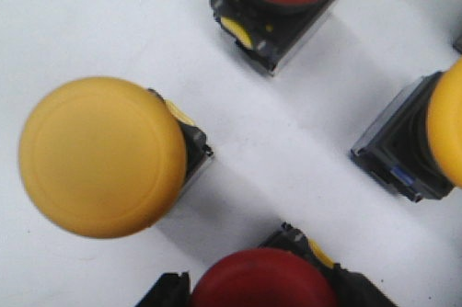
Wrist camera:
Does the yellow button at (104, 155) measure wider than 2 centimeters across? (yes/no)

Yes.

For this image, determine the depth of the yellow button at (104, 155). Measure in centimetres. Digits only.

10.4

